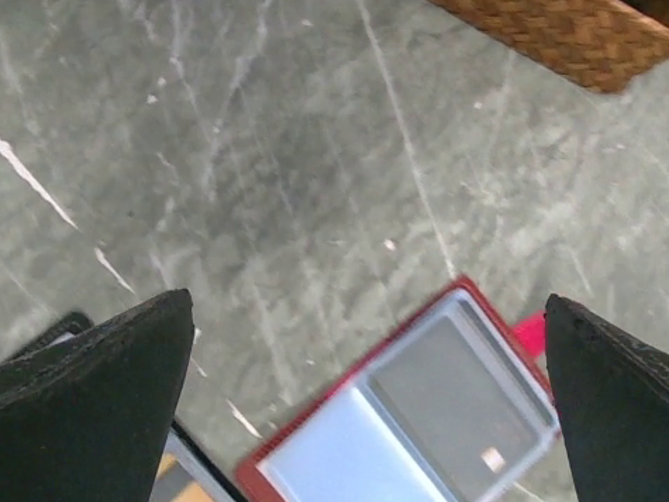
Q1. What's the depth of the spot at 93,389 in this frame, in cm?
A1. 10.5 centimeters

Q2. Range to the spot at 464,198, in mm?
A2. 340 millimeters

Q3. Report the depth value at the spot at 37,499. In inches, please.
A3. 3.5 inches

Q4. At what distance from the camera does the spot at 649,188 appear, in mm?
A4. 360 millimeters

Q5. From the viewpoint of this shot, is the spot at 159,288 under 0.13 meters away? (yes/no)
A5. no

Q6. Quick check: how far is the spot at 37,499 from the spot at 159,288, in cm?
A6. 22.7 centimeters

